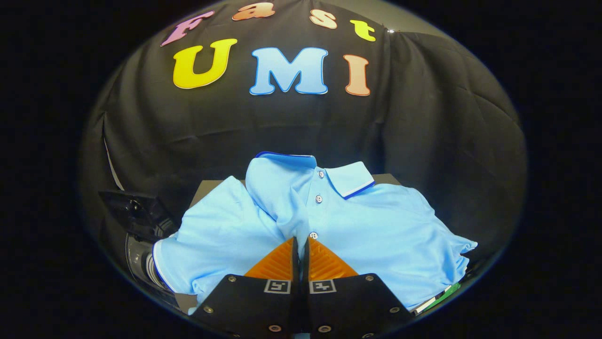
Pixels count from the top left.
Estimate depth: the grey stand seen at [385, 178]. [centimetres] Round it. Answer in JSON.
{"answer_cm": 30}
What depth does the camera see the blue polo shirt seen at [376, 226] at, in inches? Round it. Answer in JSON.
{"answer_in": 7}
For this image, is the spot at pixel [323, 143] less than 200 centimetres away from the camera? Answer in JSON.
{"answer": true}
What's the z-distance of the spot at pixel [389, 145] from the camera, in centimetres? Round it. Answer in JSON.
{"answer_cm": 77}
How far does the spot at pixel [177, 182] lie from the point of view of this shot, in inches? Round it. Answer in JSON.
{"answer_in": 23}
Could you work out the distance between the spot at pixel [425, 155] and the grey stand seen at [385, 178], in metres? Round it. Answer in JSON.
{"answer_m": 0.58}
